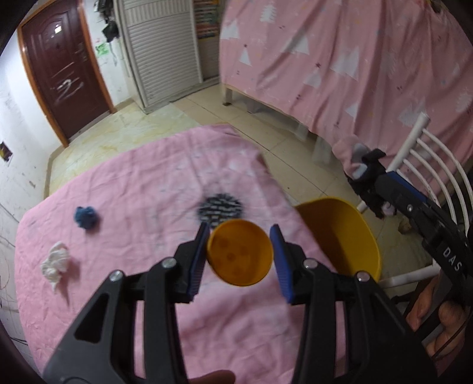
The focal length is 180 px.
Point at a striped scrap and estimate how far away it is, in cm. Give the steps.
Location: (220, 205)
Opposite edges: (198, 217), (239, 201)
Size in the image = sqrt((239 - 198)**2 + (217 - 201)**2) = 44 px
Real size ~ 5.2 cm
Depth = focal length * real size / size in the image = 180 * 5.2 / 44 = 21.3 cm
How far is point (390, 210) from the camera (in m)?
0.12
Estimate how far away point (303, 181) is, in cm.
116.9
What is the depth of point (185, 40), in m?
1.39
